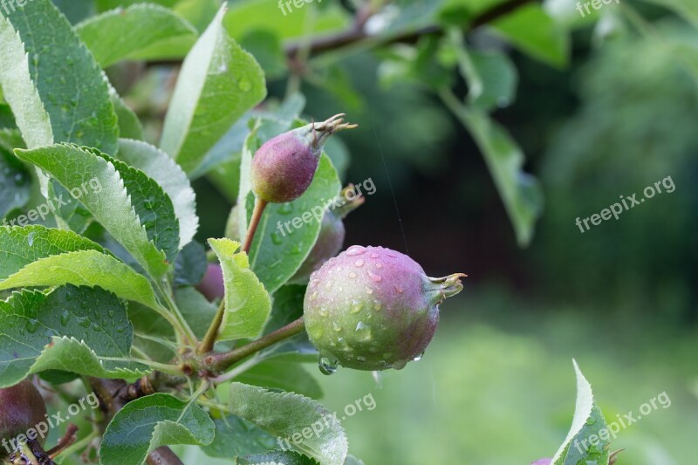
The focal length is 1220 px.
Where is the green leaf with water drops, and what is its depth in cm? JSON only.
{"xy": [209, 96], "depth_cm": 26.5}
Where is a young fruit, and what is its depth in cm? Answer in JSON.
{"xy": [373, 308], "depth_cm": 21.4}
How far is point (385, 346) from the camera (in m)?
0.217
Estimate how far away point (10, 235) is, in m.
0.224
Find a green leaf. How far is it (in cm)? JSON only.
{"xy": [271, 228], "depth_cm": 26.3}
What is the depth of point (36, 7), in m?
0.244
